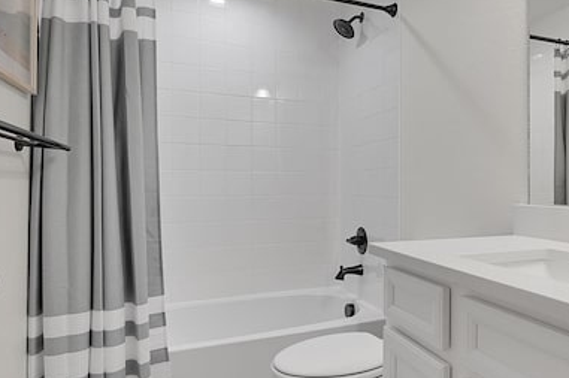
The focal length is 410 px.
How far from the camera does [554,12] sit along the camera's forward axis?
3.92 feet

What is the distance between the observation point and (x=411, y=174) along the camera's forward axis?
6.42 ft

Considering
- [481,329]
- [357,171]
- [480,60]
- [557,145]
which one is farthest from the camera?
[357,171]

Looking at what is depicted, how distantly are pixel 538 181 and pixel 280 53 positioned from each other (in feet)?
6.44

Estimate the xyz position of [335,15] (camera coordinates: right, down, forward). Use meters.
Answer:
(0.37, -1.19, 2.82)

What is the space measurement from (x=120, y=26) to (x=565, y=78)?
1.70 m

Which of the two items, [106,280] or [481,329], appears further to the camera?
[106,280]

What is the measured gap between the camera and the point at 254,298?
2673 millimetres

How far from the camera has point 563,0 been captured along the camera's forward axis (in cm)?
117

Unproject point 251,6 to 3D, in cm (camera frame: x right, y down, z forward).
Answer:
(-19, -118, 272)

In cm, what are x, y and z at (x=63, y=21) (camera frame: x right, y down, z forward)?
(-79, -61, 164)

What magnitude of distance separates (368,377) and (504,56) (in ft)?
4.10

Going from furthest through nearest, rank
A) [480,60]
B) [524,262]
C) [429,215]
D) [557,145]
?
[429,215] → [480,60] → [557,145] → [524,262]

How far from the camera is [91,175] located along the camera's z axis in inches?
65.4

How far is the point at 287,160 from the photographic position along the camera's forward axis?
279 cm

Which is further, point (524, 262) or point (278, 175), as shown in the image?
point (278, 175)

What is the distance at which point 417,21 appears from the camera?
189 centimetres

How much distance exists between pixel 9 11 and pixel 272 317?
2048 mm

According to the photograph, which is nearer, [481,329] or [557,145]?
[481,329]

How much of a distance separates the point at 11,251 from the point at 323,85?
2.04 metres

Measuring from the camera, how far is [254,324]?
2.66 meters

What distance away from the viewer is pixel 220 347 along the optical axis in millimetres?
1925

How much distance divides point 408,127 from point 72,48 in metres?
1.45
